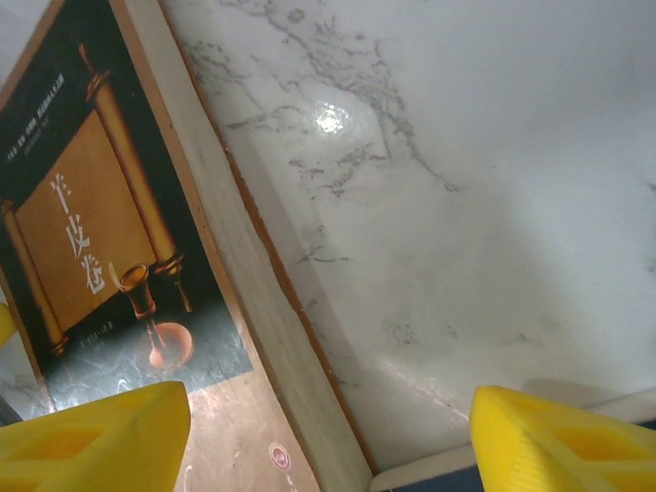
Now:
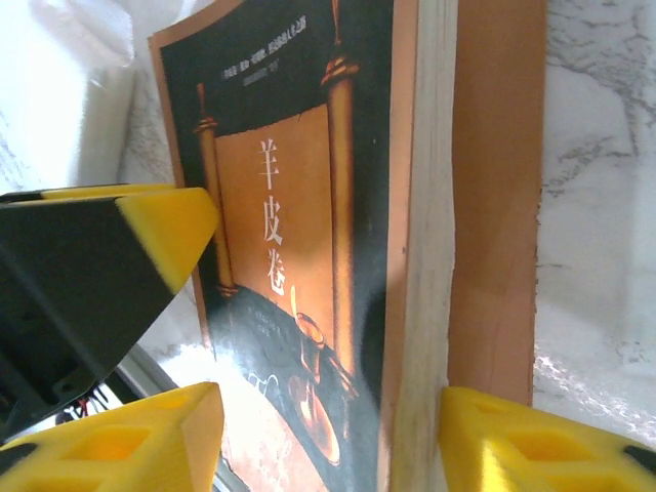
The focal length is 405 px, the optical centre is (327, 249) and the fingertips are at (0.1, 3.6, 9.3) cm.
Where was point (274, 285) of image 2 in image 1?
[94, 288]
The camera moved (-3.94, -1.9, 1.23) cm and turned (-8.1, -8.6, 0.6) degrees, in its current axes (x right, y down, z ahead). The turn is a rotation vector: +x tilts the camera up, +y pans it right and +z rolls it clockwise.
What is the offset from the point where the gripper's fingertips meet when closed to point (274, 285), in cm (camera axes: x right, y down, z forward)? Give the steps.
Match in image 1: (94, 288)
Lens distortion: small
With the camera's turn undone = (94, 288) rotated by (8.1, 8.6, -0.6) degrees = (170, 232)
Disparity in x = 170 − 274 = -104 px
Pixels from centre = 170 − 327 = -157 px
Depth = (focal length × move right − pixels from centre × move ahead) ÷ disparity = (405 × (-3.94) − (-157) × 1.23) ÷ (-104) = (-1595.7 − (-193.11)) ÷ (-104) = -1402.59 ÷ (-104) = 13.5 cm
Right of the camera = (x − centre x) × depth ÷ focal length = (274 − 327) × 13.5 ÷ 405 = -1.8 cm
Down from the camera = (y − centre y) × depth ÷ focal length = (285 − 249) × 13.5 ÷ 405 = 1.2 cm
Offset = (right, down, depth) − fingertips = (-1.8, 1.2, 13.5) − (0.1, 3.6, 9.3) = (-1.9, -2.4, 4.2) cm
Is that point where the fingertips would close? no
